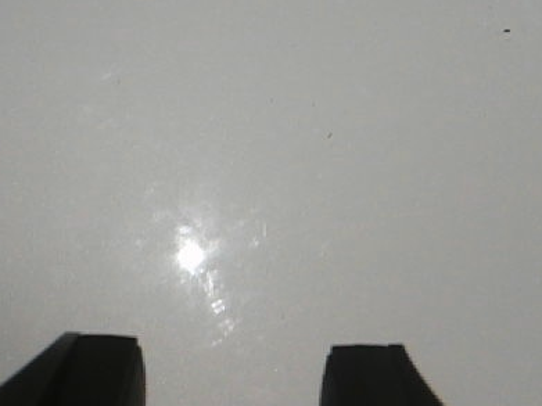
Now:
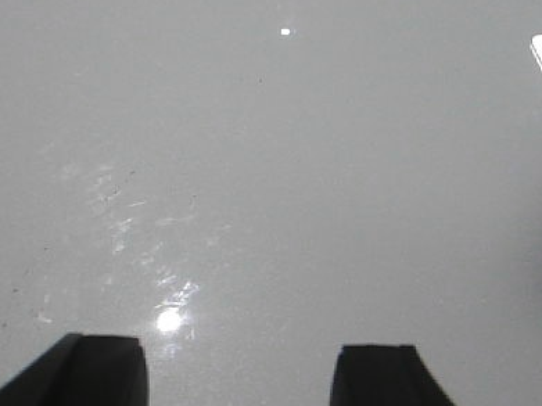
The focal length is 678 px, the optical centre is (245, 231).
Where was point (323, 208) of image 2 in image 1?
out of view
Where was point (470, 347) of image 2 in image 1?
out of view
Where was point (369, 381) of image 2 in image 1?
on the gripper
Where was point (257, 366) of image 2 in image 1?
out of view
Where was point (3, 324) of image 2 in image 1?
out of view
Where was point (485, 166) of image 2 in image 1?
out of view
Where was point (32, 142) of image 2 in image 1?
out of view
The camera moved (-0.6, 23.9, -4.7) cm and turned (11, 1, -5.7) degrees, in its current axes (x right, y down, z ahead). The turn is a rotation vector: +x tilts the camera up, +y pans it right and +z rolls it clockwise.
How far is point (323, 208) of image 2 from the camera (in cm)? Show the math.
In image 1: out of view, so can't triangulate
Depth by eye ~ 39.1 cm
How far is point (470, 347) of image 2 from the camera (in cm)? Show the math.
In image 1: out of view, so can't triangulate
Depth by eye ~ 33.7 cm
